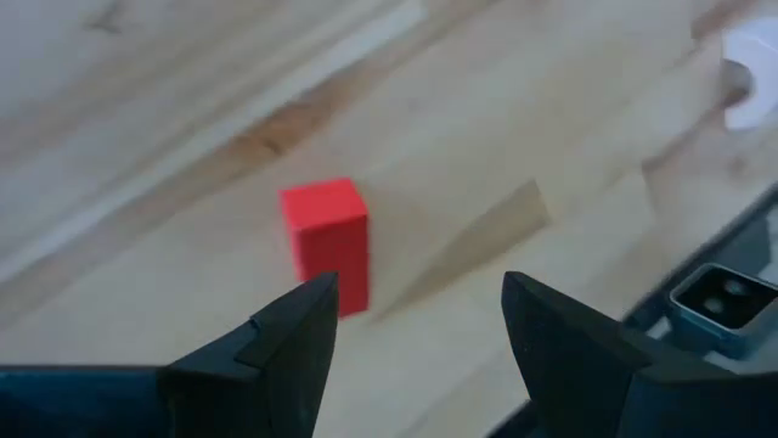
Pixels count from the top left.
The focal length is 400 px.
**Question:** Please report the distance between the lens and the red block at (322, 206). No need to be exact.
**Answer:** It's roughly 6 inches from the lens.

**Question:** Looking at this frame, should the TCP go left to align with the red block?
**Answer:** yes

